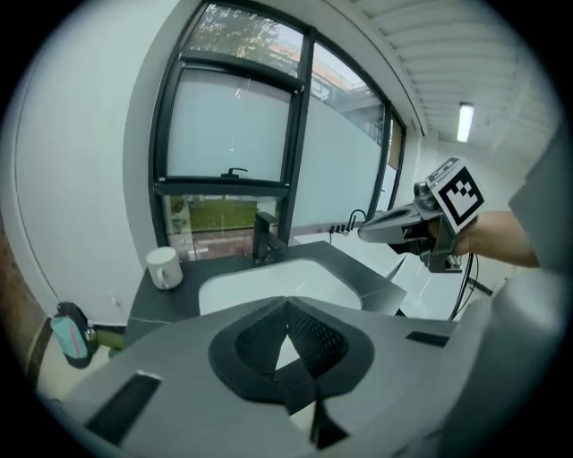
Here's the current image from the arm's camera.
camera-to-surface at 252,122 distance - 0.90 meters.
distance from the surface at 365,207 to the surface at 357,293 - 2.22 meters.
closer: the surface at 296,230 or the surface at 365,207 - The surface at 296,230.
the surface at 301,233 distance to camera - 1.56 meters.
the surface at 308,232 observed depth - 1.62 meters.
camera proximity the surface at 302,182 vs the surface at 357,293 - The surface at 357,293.
